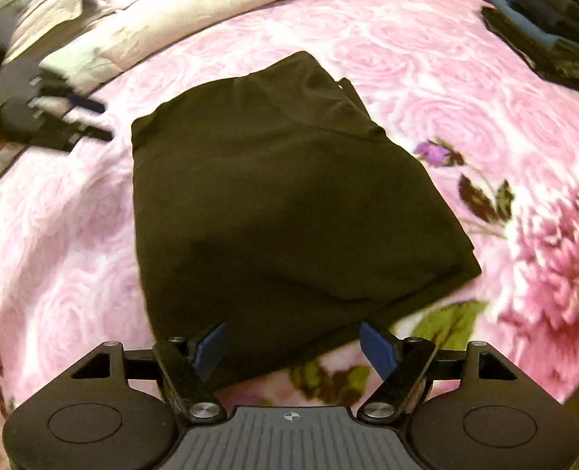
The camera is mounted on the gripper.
Q: Please tell me whether pixel (80, 113) or pixel (495, 157) is farther from the camera.
A: My answer is pixel (80, 113).
Q: Please tell me whether pixel (327, 360) or pixel (150, 134) is farther from the camera.
A: My answer is pixel (150, 134).
Q: Please tell me whether pixel (531, 288) or pixel (247, 116) is farther from the camera.
A: My answer is pixel (247, 116).
Q: Range to pixel (228, 285)? [millimeters] Roughly is fine.
A: It's roughly 230 mm from the lens.
